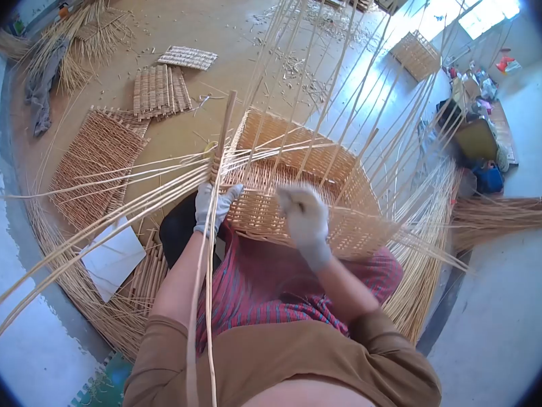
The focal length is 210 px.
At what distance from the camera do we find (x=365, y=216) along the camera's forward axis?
1.837 feet

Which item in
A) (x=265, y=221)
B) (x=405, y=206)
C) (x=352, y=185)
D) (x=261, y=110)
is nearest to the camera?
(x=265, y=221)

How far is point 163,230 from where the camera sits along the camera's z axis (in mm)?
452

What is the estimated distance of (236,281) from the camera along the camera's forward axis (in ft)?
1.74

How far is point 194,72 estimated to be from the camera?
98.2 centimetres

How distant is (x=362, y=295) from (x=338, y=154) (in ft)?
2.45

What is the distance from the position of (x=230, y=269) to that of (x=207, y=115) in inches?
31.42

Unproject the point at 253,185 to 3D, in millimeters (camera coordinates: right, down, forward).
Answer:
(-64, -67, 778)

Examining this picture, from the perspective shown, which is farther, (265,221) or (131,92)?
(131,92)

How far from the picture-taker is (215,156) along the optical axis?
0.44 m

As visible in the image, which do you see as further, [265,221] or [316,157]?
[316,157]

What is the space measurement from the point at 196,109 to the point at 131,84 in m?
0.49

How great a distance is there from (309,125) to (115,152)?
1.00 m

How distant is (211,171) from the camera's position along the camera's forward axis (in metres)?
0.46

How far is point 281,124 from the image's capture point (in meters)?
0.85

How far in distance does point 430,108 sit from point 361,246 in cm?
215.7

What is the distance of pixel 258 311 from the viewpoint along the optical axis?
1.528 ft

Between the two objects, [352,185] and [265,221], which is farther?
[352,185]

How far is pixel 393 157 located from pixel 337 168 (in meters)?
0.58

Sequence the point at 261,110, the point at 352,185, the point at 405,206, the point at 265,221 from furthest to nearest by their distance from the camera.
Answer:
the point at 405,206, the point at 352,185, the point at 261,110, the point at 265,221

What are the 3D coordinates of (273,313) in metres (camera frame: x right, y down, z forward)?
(0.007, 0.267, 0.454)

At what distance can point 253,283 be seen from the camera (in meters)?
0.60

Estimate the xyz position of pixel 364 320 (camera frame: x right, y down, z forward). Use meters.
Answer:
(0.182, 0.226, 0.328)
